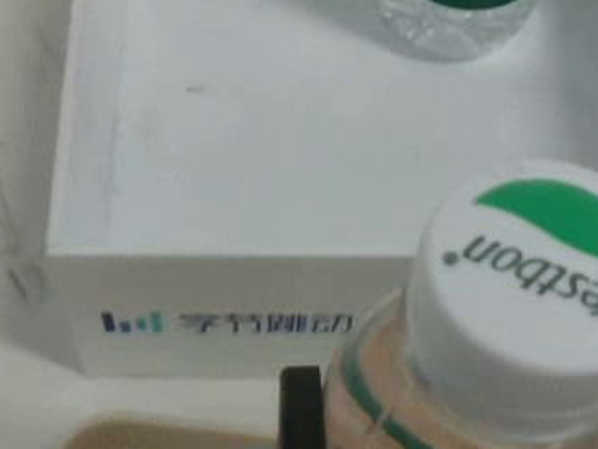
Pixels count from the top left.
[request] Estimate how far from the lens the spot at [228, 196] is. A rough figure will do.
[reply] Approx. 39 cm
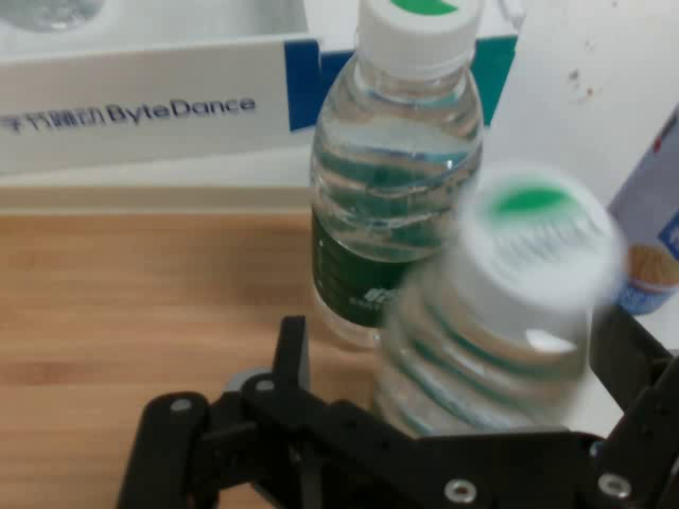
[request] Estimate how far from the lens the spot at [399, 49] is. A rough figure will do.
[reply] Approx. 17 cm
